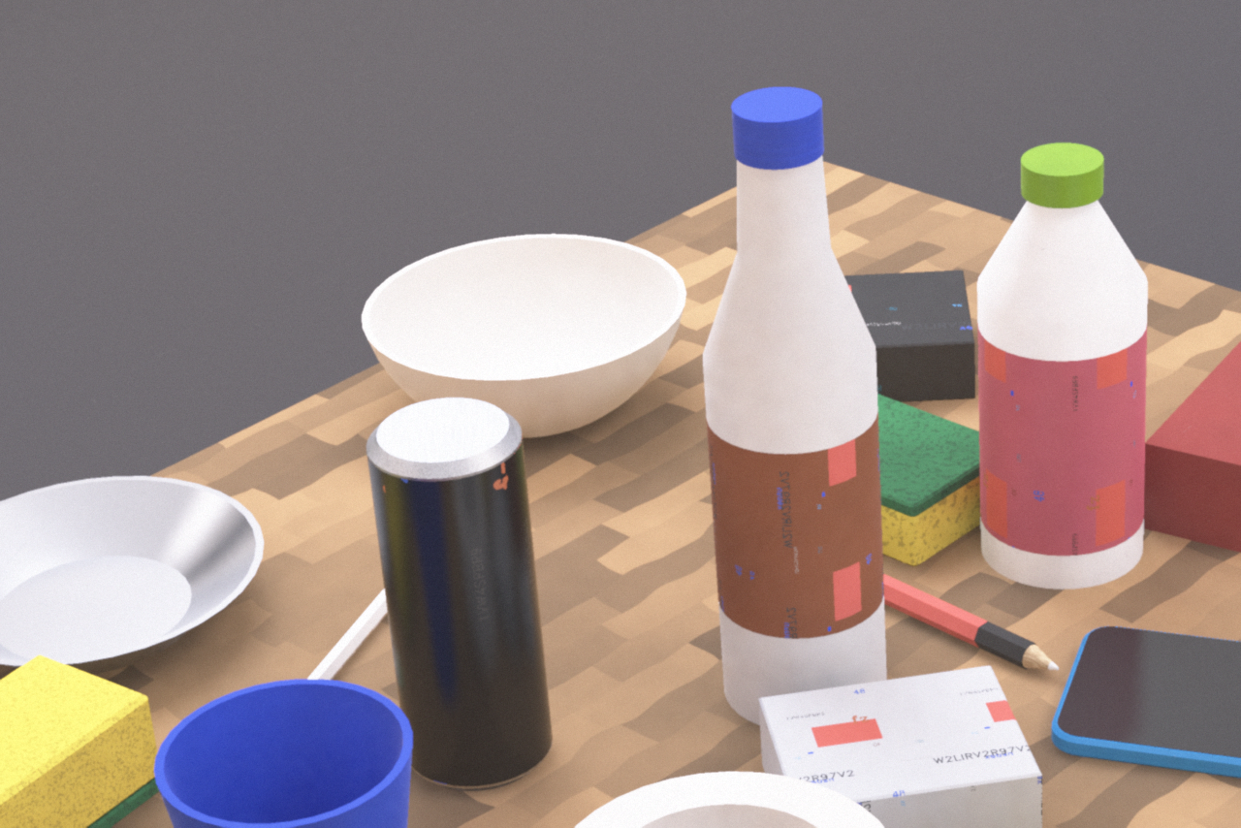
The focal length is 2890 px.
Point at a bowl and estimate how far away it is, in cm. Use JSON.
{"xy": [528, 326], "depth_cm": 131.3}
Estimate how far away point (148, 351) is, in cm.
273.8
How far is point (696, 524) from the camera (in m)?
1.176
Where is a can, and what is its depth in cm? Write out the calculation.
Position in the image: (461, 590)
Opposite edges: (439, 398), (482, 790)
Apparent size = √((482 - 439)² + (790 - 398)²) = 394 px
True size ≈ 14.0 cm
Distance from the camera = focal length × true size / apparent size = 2890 × 14.0 / 394 = 102.7 cm
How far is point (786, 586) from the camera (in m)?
1.013
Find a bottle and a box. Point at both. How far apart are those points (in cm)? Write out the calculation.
Bottle: pixel (1062, 383), depth ≈ 107.0 cm
Box: pixel (910, 749), depth ≈ 97.7 cm
Difference across the image ≈ 14.1 cm
Depth difference = 107.0 - 97.7 = 9.3 cm
Total distance = √(difference across the image² + depth difference²) = √(14.1² + 9.3²) = 16.9 cm
